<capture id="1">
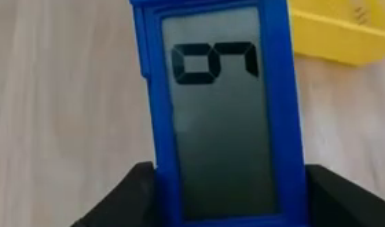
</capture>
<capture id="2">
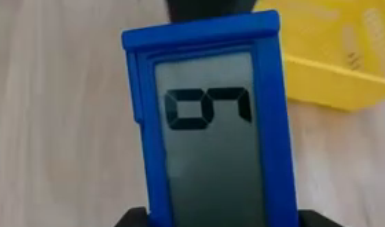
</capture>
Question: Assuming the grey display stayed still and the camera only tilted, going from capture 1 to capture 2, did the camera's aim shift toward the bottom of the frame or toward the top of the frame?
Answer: toward the top of the frame

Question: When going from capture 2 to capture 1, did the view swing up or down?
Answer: down

